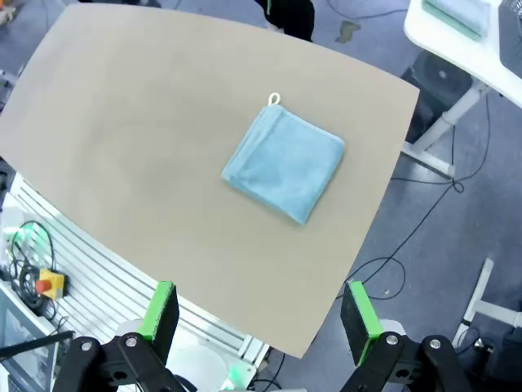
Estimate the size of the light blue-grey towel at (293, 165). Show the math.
Physical size ~ 18.1 cm
Edge pixels: (243, 138), (326, 184)
Size in pixels = sqrt((326 - 243)**2 + (184 - 138)**2) = 95 px
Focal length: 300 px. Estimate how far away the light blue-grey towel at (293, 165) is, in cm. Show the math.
Distance = focal length * physical size / size in pixels = 300 * 18.1 / 95 = 57.2 cm
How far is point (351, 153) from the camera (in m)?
0.540
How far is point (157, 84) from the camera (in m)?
0.620
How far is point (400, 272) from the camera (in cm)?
132.4
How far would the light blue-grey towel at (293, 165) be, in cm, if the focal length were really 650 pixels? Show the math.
Distance = focal length * physical size / size in pixels = 650 * 18.1 / 95 = 123.8 cm
